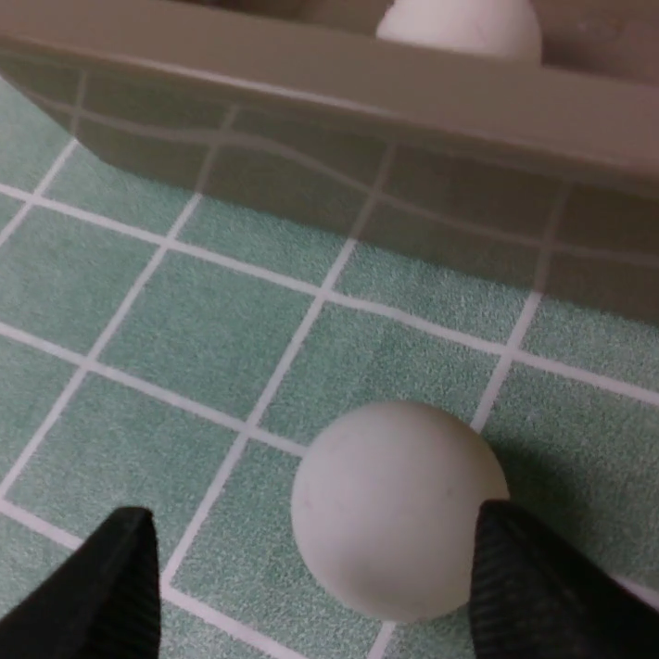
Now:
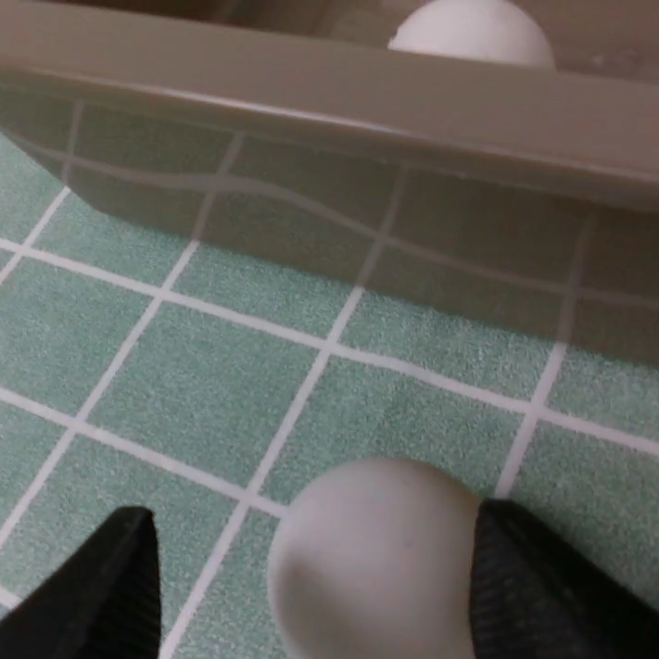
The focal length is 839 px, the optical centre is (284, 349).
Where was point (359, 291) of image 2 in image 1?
[352, 242]
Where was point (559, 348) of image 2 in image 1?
[534, 297]
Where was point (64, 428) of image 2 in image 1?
[76, 366]
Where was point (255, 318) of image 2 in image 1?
[254, 266]
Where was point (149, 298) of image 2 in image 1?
[155, 247]
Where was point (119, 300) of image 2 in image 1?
[126, 248]
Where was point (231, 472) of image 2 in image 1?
[232, 407]
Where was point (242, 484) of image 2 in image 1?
[242, 417]
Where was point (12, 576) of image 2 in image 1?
[31, 498]
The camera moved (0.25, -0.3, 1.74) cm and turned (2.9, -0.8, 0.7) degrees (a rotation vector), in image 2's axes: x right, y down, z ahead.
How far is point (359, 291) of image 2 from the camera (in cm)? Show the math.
Same point in image 1: (352, 242)
Lens distortion: small
With the camera's turn undone = (352, 242) rotated by (-2.9, 0.8, -0.7) degrees = (362, 284)
Disparity in y = 284 - 291 = -7 px, too small to triangulate
Estimated depth ≈ 21.7 cm
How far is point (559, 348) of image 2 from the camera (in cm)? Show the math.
Same point in image 1: (534, 297)
Lens distortion: small
With the camera's turn undone = (534, 297) rotated by (-2.9, 0.8, -0.7) degrees = (546, 336)
Disparity in x = 546 - 559 = -13 px
Pixels from centre = 546 - 284 = 262 px
Depth = (focal length · move right - pixels from centre · move ahead) / disparity = (839 · 0.25 - 262 · 1.74) / (-13) = (209.75 - 455.88) / (-13) = -246.13 / (-13) = 18.9 cm
